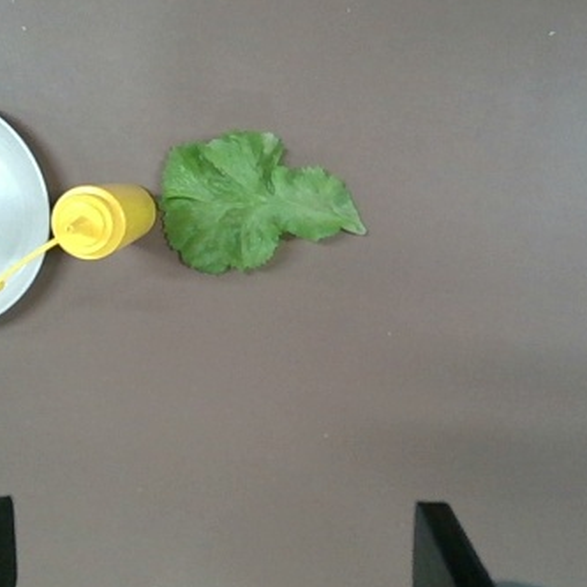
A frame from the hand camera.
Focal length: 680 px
<question>Based on the wrist camera image, which vertical direction must the end effector shift to point directly at the lettuce leaf at (231, 200)?</question>
<answer>up</answer>
<question>Ignoring left-right and up-down, how far ahead of the fingers along the tool axis is the lettuce leaf at (231, 200)?</question>
<answer>41.1 cm</answer>
